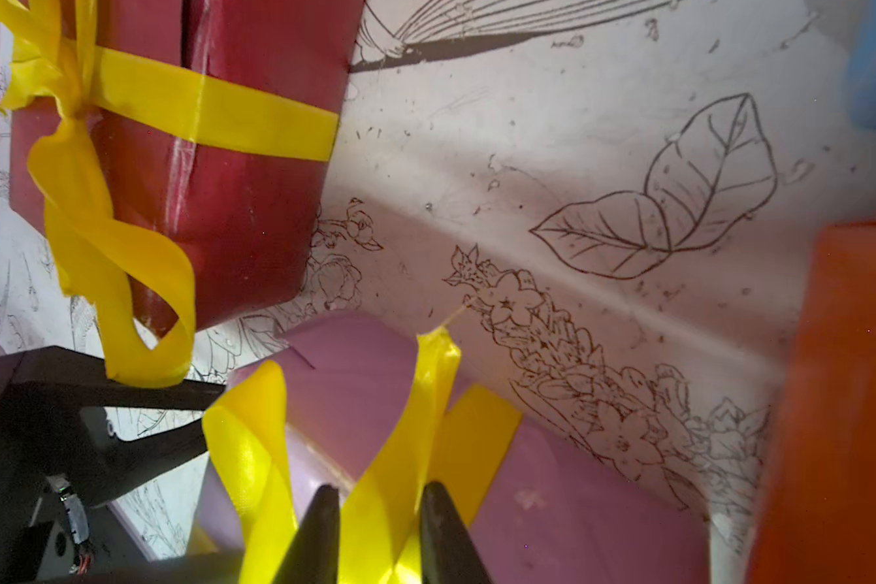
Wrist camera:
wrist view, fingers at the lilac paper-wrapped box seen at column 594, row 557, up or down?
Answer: down
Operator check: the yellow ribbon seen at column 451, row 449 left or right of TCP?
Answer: right
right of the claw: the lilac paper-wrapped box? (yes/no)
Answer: yes
